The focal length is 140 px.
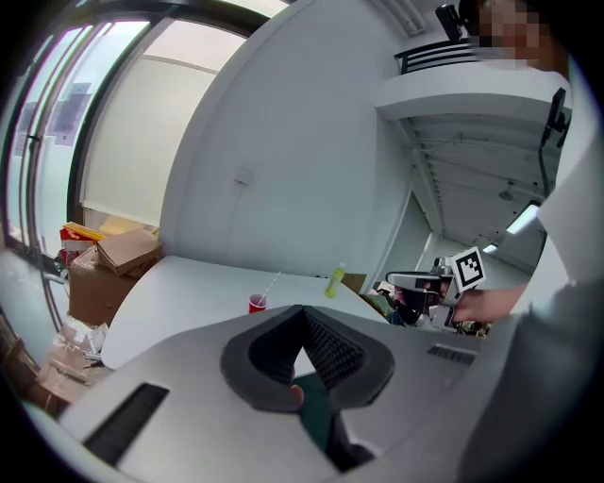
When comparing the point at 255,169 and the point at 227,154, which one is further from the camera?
the point at 255,169

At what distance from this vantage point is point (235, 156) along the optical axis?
642 millimetres

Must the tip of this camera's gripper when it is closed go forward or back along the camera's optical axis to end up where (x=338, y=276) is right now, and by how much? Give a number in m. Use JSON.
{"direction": "forward", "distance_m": 0.649}

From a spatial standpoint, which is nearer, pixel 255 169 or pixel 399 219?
pixel 255 169

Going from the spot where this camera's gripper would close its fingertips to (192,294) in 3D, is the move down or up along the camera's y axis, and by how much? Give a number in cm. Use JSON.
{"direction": "down", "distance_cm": 14.6}

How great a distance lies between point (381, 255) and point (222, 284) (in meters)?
1.929

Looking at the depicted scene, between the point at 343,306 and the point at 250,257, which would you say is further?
the point at 250,257

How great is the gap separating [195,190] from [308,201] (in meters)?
0.674

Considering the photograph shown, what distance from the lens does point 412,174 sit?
1689 mm

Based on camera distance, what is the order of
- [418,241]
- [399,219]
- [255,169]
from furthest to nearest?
[418,241] → [399,219] → [255,169]

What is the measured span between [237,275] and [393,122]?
1.975 meters

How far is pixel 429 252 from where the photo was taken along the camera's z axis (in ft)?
13.943

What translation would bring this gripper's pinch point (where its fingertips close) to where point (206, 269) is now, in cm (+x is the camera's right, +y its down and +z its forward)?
(-46.8, 8.8, 49.6)

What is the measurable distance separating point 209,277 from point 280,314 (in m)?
0.623

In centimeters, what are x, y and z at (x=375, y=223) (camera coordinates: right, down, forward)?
(81.6, -18.9, 147.3)

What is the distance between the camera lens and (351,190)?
1.127m

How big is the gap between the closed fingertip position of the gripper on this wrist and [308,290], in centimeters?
72.3

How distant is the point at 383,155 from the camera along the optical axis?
1230mm

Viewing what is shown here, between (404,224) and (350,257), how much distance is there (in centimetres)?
184.0

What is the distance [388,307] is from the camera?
1.439 meters

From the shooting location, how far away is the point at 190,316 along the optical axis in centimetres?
34.1

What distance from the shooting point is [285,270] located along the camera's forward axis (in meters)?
1.028

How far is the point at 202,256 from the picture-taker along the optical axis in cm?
71.1

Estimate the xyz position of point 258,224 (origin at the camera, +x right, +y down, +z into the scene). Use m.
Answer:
(-0.260, -0.096, 0.826)

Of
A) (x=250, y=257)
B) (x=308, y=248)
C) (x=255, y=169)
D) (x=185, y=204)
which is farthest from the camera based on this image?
(x=308, y=248)

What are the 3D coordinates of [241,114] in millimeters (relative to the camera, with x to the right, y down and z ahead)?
(-318, -663, 571)

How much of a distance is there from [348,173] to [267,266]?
3.128 feet
